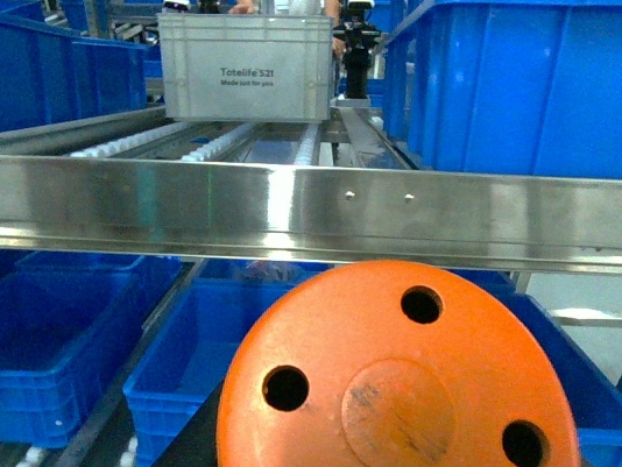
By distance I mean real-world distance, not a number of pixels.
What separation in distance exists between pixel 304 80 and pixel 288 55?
64mm

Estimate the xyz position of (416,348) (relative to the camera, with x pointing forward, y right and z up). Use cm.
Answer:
(7.4, 1.7, -1.8)

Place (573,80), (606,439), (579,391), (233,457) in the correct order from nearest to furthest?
(233,457) → (573,80) → (606,439) → (579,391)

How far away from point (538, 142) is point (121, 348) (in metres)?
0.941

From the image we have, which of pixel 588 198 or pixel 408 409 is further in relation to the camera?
pixel 588 198

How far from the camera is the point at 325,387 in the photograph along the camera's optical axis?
7.1 centimetres

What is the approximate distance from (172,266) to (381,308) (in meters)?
1.493

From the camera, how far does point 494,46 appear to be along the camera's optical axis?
1.381ft

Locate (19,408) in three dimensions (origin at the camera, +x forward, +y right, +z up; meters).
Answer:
(0.763, -0.493, -0.295)

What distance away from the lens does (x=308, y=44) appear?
3.421ft

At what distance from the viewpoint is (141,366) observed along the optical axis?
772mm

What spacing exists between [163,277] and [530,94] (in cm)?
119.5

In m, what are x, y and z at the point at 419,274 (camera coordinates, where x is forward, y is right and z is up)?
(0.077, 0.018, -0.007)

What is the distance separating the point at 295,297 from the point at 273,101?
41.53 inches

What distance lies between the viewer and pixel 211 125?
43.89 inches

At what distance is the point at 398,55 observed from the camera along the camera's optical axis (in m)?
0.736

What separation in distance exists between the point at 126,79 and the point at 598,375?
1.228m

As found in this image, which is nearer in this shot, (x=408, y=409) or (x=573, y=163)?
(x=408, y=409)

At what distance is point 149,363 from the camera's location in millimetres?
795

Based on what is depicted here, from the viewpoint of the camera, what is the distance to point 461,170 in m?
0.457

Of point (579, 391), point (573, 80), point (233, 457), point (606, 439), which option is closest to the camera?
point (233, 457)

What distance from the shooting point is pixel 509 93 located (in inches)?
17.06

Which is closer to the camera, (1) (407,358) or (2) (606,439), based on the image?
(1) (407,358)
